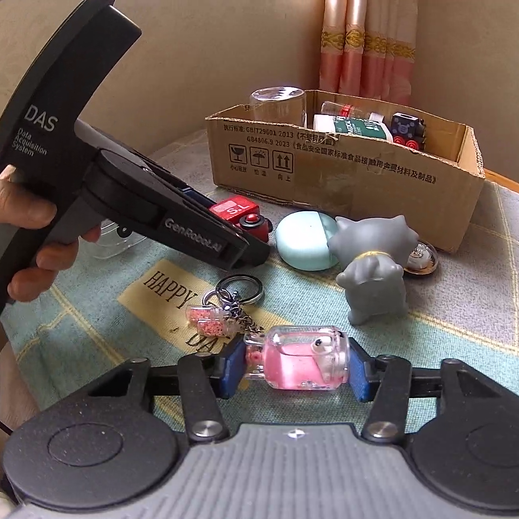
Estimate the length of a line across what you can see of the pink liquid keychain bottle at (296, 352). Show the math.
Physical size: about 2.8 cm
Edges: (296, 389), (297, 326)
Size in pixels = sqrt((297 - 296)^2 + (389 - 326)^2) = 63 px
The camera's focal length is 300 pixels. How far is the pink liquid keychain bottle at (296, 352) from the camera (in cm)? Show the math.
Distance = focal length * physical size / size in pixels = 300 * 2.8 / 63 = 13.3 cm
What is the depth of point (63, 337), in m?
0.157
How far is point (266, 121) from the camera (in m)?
0.231
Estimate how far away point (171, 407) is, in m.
0.133
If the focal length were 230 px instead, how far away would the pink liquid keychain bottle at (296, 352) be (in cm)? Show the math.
Distance = focal length * physical size / size in pixels = 230 * 2.8 / 63 = 10.2 cm
